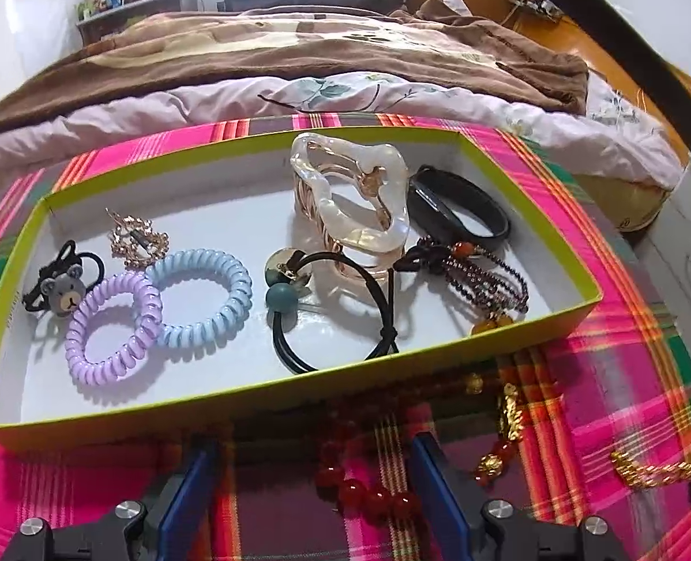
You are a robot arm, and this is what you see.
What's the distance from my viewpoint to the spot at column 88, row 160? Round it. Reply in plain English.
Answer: The distance from the camera to the spot at column 88, row 160 is 25 cm.
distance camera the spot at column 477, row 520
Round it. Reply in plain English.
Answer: The camera's distance to the spot at column 477, row 520 comes out to 7 cm.
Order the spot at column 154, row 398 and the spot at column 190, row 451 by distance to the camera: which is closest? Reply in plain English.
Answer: When the spot at column 154, row 398 and the spot at column 190, row 451 are compared by distance to the camera, the closer is the spot at column 190, row 451.
